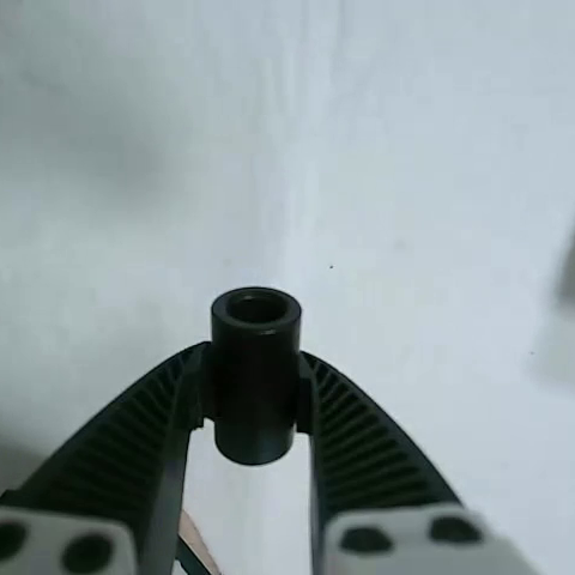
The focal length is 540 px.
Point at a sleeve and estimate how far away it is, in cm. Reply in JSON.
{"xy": [258, 413], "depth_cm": 13.0}
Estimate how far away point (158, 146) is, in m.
0.182
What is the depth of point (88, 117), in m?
0.179
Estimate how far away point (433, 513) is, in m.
0.081
